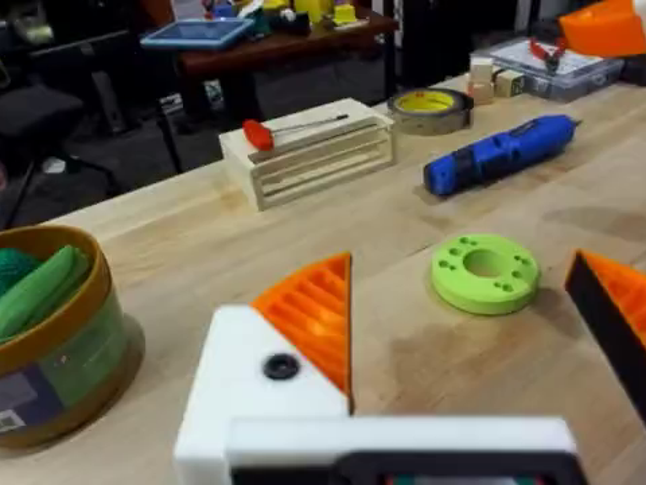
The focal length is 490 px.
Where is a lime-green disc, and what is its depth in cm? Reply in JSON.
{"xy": [486, 274], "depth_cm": 43.4}
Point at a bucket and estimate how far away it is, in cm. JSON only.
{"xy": [7, 398], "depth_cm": 29.3}
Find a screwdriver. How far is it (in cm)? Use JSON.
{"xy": [259, 134], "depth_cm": 54.9}
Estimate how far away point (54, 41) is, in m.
3.14
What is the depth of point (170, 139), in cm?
149.4
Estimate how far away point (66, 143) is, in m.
2.97
